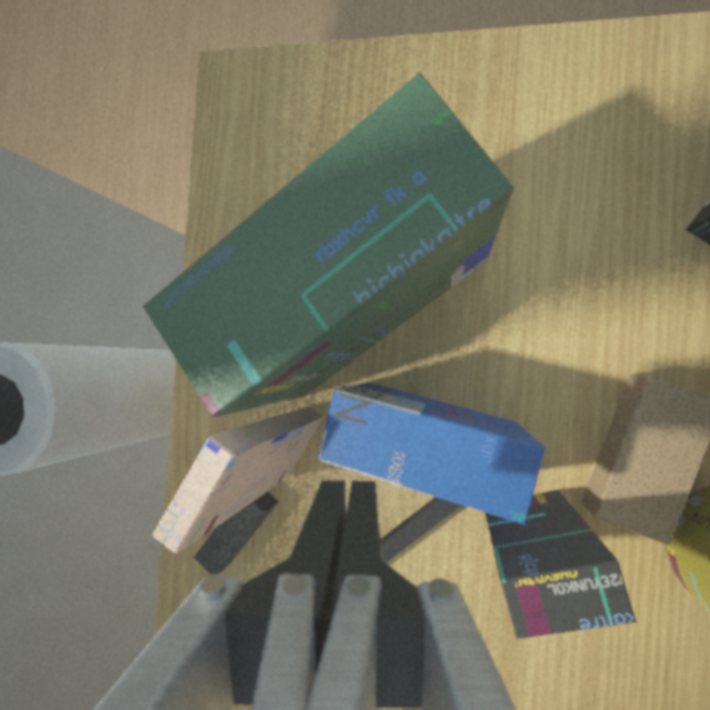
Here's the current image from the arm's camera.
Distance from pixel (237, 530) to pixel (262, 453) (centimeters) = 8.9 cm
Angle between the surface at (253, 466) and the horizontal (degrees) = 90°
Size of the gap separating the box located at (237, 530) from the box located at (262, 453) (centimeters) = 1.4 cm
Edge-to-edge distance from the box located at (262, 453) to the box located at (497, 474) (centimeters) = 2.1 cm
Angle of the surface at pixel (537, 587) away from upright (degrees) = 90°
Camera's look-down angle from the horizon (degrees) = 76°
